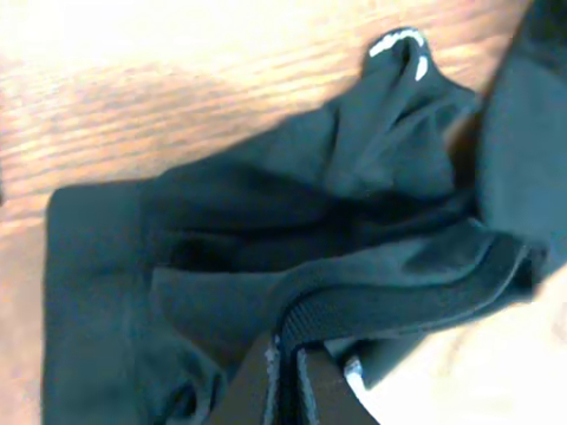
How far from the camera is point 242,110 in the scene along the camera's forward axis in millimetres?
319

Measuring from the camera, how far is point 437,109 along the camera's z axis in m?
0.309

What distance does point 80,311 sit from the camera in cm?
25.8

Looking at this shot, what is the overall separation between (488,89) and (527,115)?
42mm

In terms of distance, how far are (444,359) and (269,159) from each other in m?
0.193

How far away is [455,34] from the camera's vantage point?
0.362 metres

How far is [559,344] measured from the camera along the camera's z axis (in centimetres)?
27.3

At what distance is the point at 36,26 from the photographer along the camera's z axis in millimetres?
333

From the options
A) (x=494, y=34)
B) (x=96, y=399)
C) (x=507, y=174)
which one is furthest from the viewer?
(x=494, y=34)

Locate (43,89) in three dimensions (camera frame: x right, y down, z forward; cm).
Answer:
(-19.7, -10.1, 31.4)

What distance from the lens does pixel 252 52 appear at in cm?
33.9

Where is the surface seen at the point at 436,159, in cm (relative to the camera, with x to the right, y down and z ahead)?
(12.1, -4.1, 30.0)

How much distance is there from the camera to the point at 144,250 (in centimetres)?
27.3

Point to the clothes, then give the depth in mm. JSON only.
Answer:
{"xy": [261, 224], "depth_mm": 287}

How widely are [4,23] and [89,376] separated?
0.307m

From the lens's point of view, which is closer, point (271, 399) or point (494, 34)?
point (271, 399)

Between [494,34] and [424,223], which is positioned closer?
[424,223]

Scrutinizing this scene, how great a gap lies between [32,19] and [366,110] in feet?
0.987
